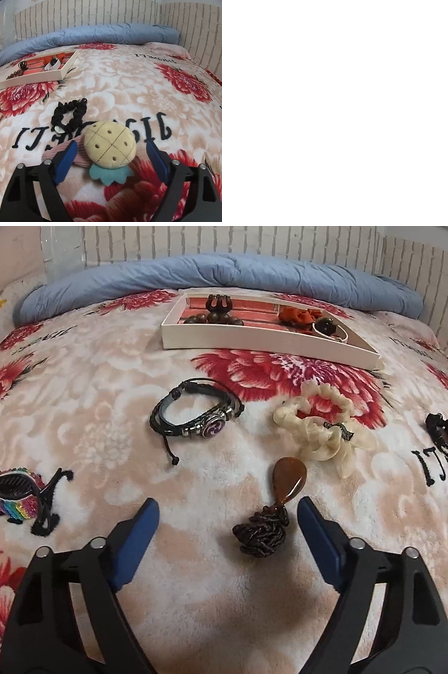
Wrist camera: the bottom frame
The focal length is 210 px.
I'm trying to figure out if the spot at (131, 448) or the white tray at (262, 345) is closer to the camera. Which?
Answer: The spot at (131, 448).
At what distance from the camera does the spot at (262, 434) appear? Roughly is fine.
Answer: 17 cm.
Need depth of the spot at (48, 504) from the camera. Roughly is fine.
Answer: 11 cm.
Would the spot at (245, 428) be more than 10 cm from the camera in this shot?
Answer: Yes.
